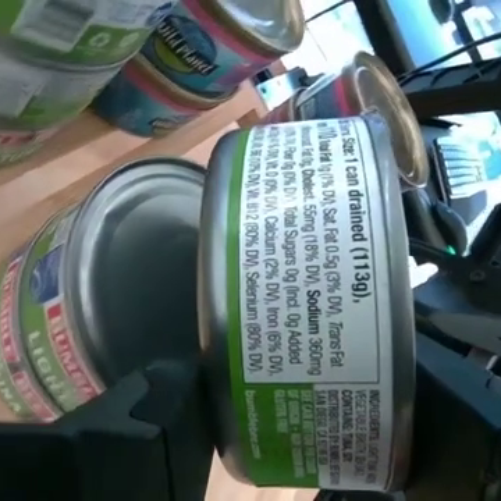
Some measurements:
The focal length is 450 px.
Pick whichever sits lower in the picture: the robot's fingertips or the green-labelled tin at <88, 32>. the robot's fingertips
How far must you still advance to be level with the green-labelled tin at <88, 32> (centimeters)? approx. 2.6 cm
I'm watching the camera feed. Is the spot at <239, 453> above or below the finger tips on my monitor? below
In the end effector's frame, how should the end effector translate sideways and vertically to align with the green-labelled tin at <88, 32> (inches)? 1.9 in left, then 2.7 in up
